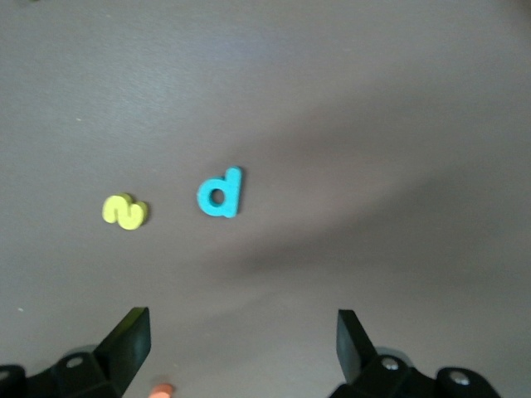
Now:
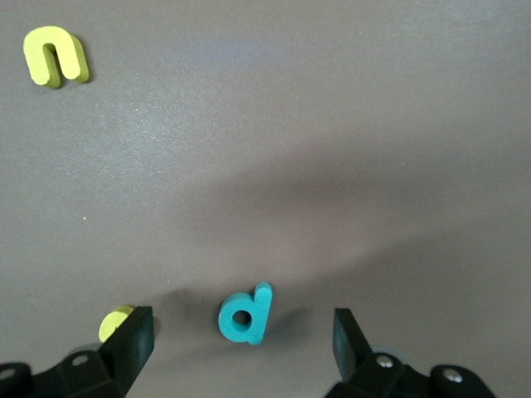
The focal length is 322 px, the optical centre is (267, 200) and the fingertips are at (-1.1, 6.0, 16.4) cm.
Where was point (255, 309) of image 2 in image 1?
[227, 186]
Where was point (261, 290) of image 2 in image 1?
[231, 170]
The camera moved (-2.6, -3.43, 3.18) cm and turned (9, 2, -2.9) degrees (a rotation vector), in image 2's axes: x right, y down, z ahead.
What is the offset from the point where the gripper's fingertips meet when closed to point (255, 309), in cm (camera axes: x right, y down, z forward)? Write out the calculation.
Same point in image 1: (227, 186)
Lens distortion: small
Without the rotation = (227, 186) rotated by (-9, -2, 2.9) degrees = (215, 234)
Disparity in y = 234 - 309 = -75 px
Pixels from centre = 234 - 200 = 34 px
Depth = (focal length × move down - pixels from centre × move ahead) / disparity = (322 × (-3.43) - 34 × 3.18) / (-75) = (-1104.46 - 108.12) / (-75) = -1212.58 / (-75) = 16.2 cm
Right of the camera = (x - centre x) × depth / focal length = (255 - 267) × 16.2 / 322 = -0.6 cm
Down from the camera = (y - centre y) × depth / focal length = (309 - 200) × 16.2 / 322 = 5.5 cm
From the fingertips = (right, down, depth) - fingertips = (-0.6, 5.5, 16.2) - (-1.1, 6.0, 16.4) = (0.5, -0.5, -0.2) cm
Between the fingers? yes
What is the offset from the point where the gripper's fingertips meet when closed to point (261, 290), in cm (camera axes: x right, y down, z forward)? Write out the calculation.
Same point in image 1: (231, 170)
Lens distortion: small
Without the rotation = (231, 170) rotated by (-9, -2, 2.9) degrees = (220, 219)
Disparity in y = 219 - 290 = -71 px
Pixels from centre = 219 - 200 = 19 px
Depth = (focal length × move down - pixels from centre × move ahead) / disparity = (322 × (-3.43) - 19 × 3.18) / (-71) = (-1104.46 - 60.42) / (-71) = -1164.88 / (-71) = 16.4 cm
Right of the camera = (x - centre x) × depth / focal length = (261 - 267) × 16.4 / 322 = -0.3 cm
Down from the camera = (y - centre y) × depth / focal length = (290 - 200) × 16.4 / 322 = 4.6 cm
From the fingertips = (right, down, depth) - fingertips = (-0.3, 4.6, 16.4) - (-1.1, 6.0, 16.4) = (0.8, -1.4, 0.0) cm
Between the fingers? maybe
